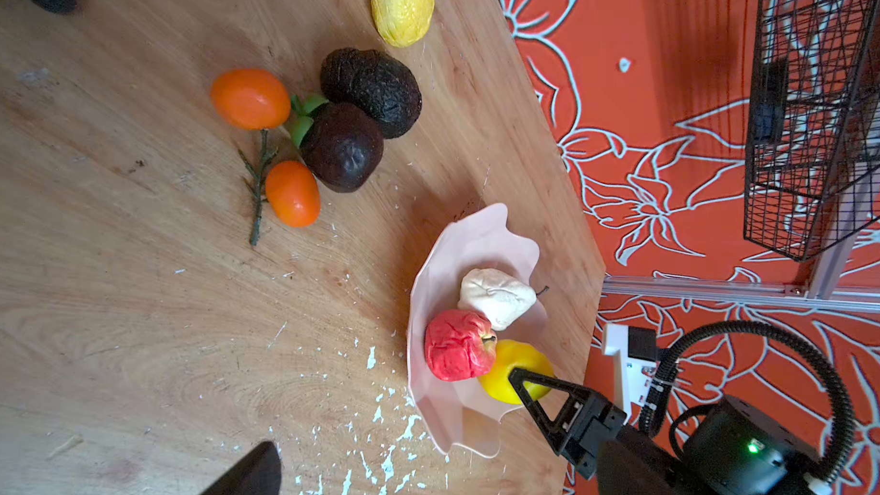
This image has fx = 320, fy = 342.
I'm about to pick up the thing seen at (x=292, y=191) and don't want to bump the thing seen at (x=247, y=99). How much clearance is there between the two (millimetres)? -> 20 millimetres
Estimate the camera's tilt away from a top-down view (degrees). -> 48 deg
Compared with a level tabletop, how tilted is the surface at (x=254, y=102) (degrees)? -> 25 deg
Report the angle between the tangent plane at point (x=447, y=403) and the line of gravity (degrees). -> 51 deg
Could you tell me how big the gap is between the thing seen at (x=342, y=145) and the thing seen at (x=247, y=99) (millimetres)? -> 15 millimetres
